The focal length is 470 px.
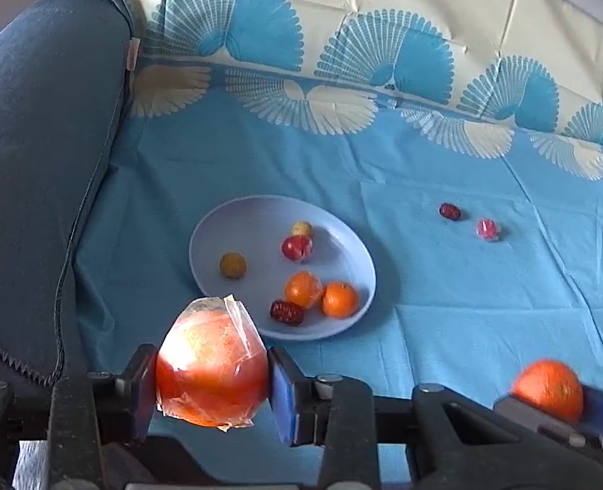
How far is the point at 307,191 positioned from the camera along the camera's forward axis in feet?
2.020

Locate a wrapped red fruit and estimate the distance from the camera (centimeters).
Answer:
[298, 248], 50.1 centimeters

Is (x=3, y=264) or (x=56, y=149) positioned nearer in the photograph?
(x=3, y=264)

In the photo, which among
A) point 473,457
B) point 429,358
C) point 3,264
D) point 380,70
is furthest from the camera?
point 380,70

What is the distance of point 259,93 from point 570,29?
2.238 ft

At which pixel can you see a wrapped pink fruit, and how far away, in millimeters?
[487, 229], 615 millimeters

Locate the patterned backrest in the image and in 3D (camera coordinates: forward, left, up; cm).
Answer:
(354, 12), at (72.7, -10.4, 39.1)

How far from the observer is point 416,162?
0.722m

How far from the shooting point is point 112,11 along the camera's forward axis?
2.040 ft

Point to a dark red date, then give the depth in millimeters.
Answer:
[286,312], 441 millimeters

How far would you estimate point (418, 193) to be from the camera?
0.666 meters

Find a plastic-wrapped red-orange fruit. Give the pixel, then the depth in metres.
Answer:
(210, 370), 0.126 metres

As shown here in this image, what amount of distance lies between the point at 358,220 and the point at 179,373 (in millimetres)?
488

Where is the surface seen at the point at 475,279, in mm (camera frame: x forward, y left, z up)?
(566, -222, -43)

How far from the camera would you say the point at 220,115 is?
2.304 feet

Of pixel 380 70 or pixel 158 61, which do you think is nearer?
pixel 158 61

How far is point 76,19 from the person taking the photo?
54.0 centimetres

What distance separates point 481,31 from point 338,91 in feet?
1.030

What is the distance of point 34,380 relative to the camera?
26.8cm

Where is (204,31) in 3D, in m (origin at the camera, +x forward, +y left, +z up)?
(0.697, 0.148, 0.350)

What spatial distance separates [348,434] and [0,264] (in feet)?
0.950

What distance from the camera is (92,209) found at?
494mm

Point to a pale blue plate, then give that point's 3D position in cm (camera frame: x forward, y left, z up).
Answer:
[228,232], at (50.6, 7.9, 1.3)
